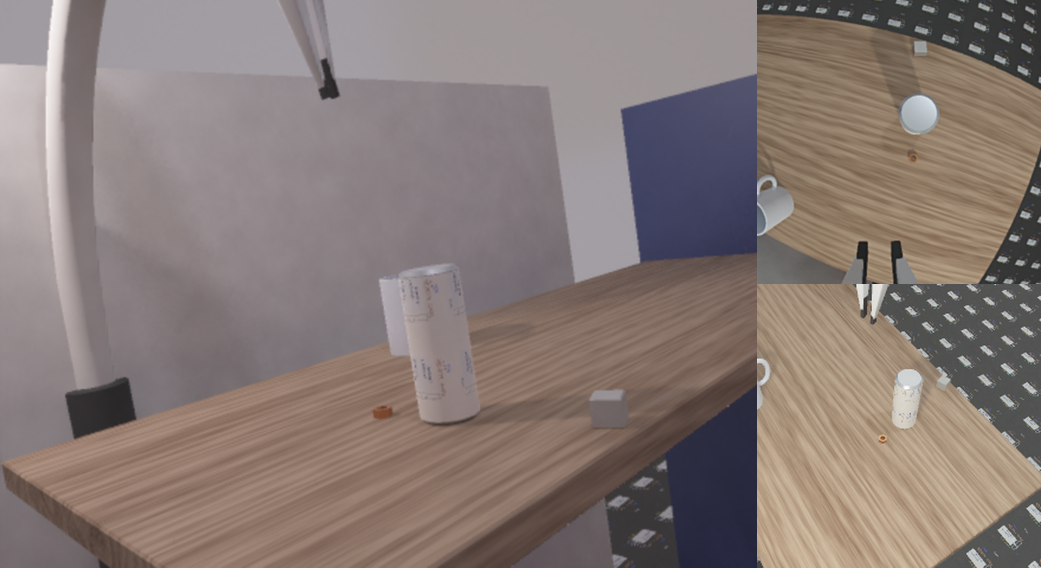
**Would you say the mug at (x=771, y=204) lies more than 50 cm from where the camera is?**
no

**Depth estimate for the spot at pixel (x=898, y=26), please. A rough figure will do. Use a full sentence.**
Seen from the camera, the spot at pixel (x=898, y=26) lies at a depth of 125 cm.

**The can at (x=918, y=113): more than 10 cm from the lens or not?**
yes

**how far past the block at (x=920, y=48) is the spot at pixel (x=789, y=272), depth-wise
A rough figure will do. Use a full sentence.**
The depth gap between the block at (x=920, y=48) and the farther spot at pixel (x=789, y=272) is 17 cm.

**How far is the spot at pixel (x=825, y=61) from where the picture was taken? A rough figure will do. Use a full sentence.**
The z-distance from the camera to the spot at pixel (x=825, y=61) is 41 cm.

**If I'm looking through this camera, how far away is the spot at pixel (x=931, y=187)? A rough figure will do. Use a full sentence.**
From the viewpoint of this photo, the spot at pixel (x=931, y=187) is 41 cm away.

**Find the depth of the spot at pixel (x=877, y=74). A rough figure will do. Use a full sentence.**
In this image, the depth of the spot at pixel (x=877, y=74) is roughly 40 cm.

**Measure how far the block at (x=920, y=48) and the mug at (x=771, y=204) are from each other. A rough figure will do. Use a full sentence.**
Between the block at (x=920, y=48) and the mug at (x=771, y=204), the distance is 41 cm.

